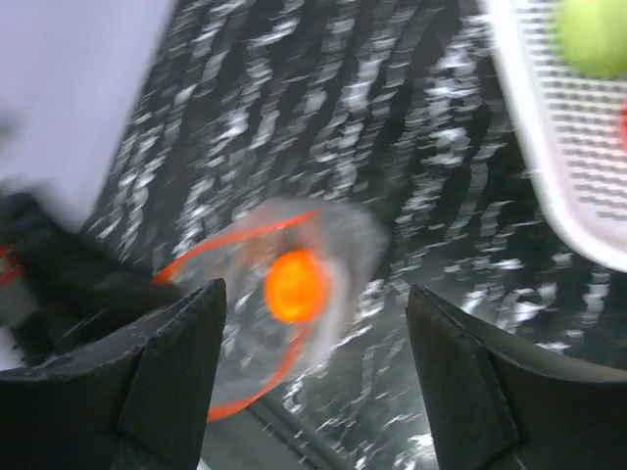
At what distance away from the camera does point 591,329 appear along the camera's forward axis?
35.4 centimetres

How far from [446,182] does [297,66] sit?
0.853ft

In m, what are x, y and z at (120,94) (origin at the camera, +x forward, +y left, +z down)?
(0.688, 0.357, -0.262)

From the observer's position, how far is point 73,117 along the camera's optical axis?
2.164 feet

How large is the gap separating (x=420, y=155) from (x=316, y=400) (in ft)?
1.059

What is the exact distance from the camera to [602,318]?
1.148 feet

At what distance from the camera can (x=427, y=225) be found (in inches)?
16.82

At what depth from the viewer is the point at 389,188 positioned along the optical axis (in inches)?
17.72

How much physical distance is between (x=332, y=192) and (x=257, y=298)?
178 millimetres

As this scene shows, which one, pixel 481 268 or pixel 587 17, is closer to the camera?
pixel 587 17

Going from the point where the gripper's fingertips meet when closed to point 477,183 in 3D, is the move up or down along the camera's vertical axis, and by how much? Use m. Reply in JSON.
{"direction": "up", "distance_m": 0.078}

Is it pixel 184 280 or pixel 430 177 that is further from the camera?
pixel 430 177

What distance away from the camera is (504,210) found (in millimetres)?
393

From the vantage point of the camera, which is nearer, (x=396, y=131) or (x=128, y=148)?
(x=396, y=131)

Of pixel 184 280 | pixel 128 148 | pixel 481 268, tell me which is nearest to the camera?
pixel 184 280

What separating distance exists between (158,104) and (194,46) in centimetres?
11.2

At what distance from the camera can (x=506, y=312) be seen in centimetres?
38.7

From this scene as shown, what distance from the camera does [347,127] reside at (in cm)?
47.9

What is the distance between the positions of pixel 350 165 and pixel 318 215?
0.073 meters

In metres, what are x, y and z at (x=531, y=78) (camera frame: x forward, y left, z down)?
(0.370, -0.208, -0.156)

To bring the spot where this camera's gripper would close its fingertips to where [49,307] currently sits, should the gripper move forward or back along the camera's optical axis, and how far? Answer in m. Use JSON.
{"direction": "forward", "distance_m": 0.066}

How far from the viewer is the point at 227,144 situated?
565 millimetres

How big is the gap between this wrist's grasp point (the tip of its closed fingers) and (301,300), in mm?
290

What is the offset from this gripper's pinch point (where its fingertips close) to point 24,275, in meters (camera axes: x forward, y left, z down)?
(0.050, 0.152, 0.000)

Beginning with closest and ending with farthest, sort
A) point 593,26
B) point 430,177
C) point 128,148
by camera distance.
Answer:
1. point 593,26
2. point 430,177
3. point 128,148

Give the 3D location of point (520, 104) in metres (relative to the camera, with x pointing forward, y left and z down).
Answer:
(0.324, -0.173, -0.115)

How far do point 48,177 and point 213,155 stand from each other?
1.107 ft
